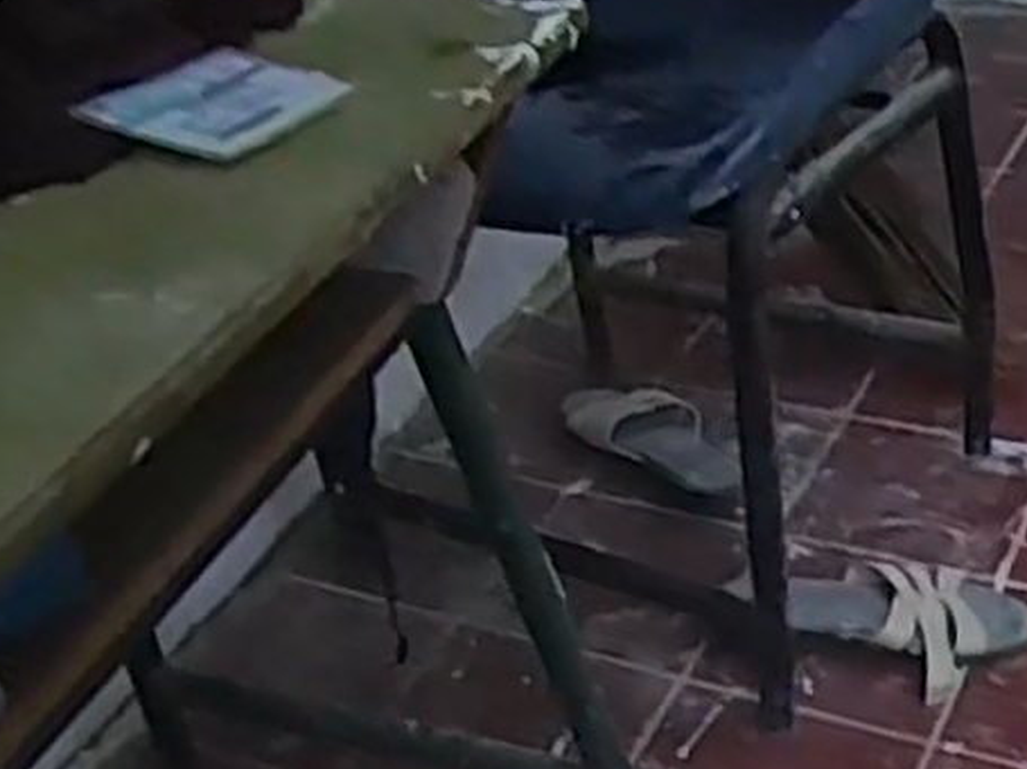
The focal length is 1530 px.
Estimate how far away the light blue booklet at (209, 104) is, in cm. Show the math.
Edges: (70, 111), (350, 87)
True size ≈ 11.0 cm
Apparent size = √((350 - 70)² + (111 - 87)²) = 281 px
Distance from the camera = focal length × true size / apparent size = 1530 × 11.0 / 281 = 59.9 cm
